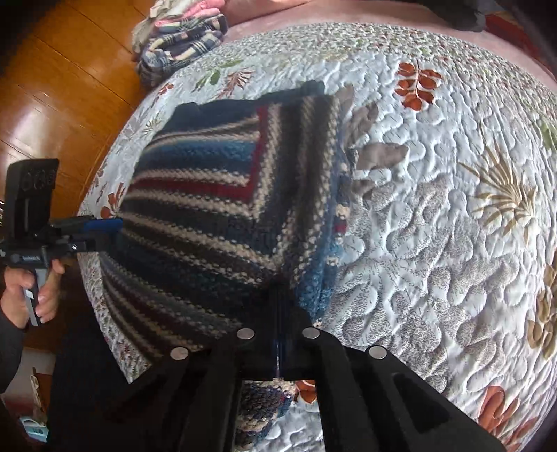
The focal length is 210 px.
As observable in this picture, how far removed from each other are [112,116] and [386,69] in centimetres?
192.4

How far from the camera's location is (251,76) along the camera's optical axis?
0.861ft

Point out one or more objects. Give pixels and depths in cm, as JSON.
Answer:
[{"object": "sweater", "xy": [216, 195], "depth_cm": 13.5}]

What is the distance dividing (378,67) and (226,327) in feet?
0.99

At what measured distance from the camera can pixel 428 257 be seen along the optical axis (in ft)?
0.37

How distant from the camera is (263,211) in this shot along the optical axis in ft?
0.42

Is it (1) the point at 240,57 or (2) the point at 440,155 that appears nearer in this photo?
(2) the point at 440,155

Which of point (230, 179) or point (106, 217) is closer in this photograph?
point (230, 179)

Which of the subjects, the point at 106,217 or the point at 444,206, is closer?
the point at 444,206

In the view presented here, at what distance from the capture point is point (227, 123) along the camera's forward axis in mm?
165

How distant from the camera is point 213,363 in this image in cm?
6.1

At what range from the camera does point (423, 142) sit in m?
0.13

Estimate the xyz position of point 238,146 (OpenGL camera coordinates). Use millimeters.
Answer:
(-29, 66, -145)

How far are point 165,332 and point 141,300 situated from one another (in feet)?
0.11

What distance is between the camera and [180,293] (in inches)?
4.89

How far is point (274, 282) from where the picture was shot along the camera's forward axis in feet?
0.39

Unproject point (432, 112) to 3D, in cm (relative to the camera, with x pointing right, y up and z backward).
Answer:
(14.2, 11.5, -13.4)

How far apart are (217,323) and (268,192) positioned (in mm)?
87
